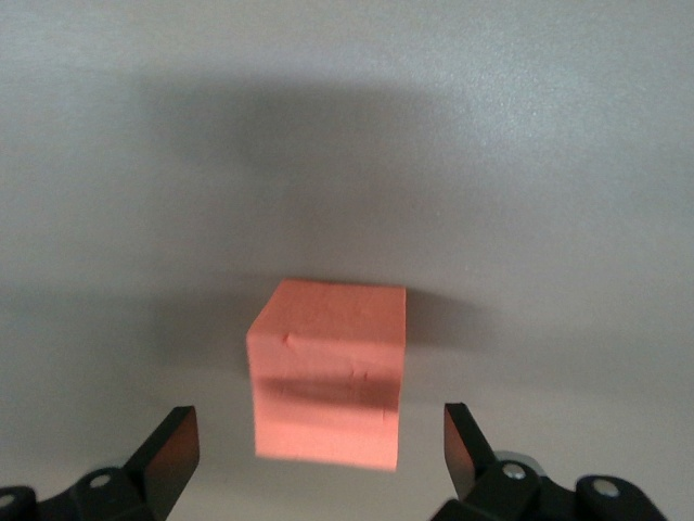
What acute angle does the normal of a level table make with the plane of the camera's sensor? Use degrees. around 70°
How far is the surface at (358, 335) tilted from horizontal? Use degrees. around 89°
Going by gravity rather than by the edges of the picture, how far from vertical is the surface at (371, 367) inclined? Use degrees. around 87°
